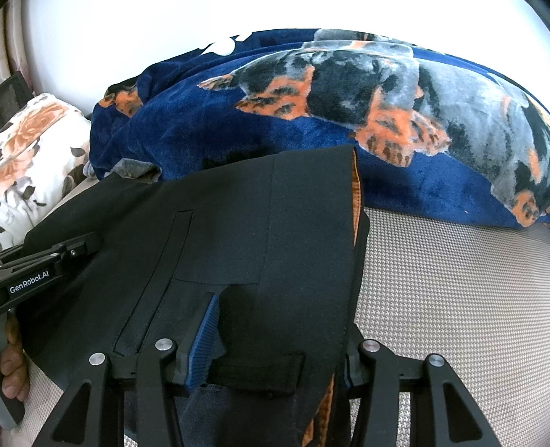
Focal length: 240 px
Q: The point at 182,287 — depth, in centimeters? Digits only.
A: 14.2
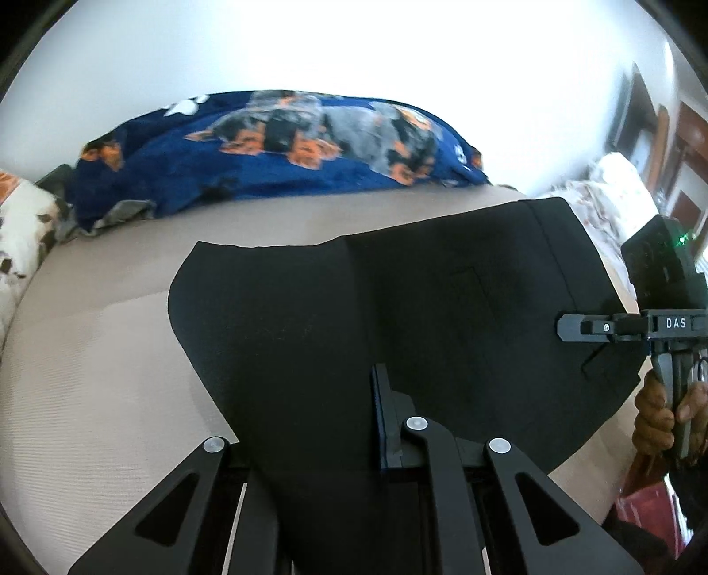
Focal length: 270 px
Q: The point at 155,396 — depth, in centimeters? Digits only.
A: 16.6
